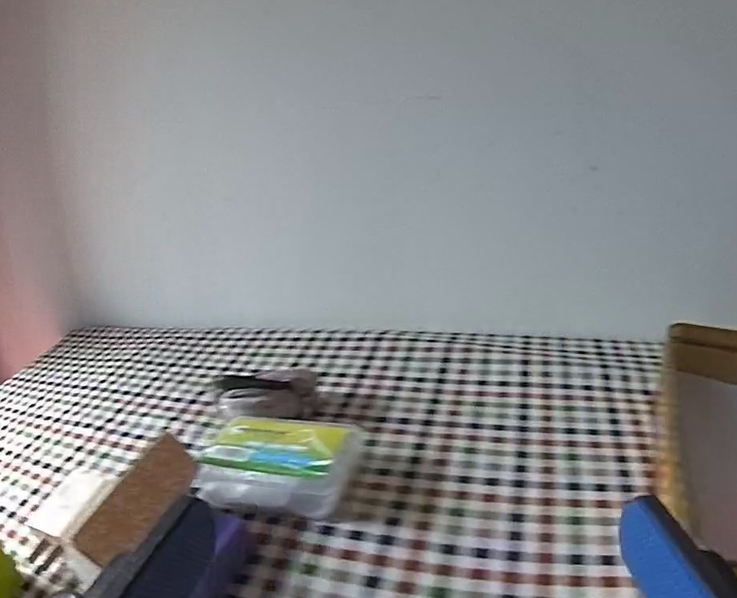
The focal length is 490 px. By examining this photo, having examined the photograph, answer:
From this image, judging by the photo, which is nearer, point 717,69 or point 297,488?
point 297,488

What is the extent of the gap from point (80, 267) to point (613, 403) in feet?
1.768

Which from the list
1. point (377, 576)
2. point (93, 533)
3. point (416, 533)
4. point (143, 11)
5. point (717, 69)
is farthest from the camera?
point (143, 11)

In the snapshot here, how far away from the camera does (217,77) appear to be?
37.1cm

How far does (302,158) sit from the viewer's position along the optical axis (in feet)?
1.244

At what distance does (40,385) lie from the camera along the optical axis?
1.281 ft

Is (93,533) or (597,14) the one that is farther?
(597,14)

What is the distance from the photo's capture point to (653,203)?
315mm

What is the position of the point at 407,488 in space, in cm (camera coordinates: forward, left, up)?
(23.7, -1.9, -9.6)

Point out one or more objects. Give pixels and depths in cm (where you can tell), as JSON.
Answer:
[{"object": "brown-and-white box", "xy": [126, 501], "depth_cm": 18.0}, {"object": "green label", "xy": [278, 465], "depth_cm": 22.2}, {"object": "purple brick", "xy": [226, 553]}]

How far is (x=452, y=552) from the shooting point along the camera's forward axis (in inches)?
7.63

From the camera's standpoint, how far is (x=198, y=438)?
0.968 ft

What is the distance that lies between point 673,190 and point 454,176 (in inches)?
6.51

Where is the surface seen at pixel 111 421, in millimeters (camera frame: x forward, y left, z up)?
(321, 192, -84)

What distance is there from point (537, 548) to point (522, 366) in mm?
163

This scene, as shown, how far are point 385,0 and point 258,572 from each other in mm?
368

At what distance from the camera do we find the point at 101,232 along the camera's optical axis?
46.4 centimetres

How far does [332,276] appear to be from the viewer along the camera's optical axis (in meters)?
0.412
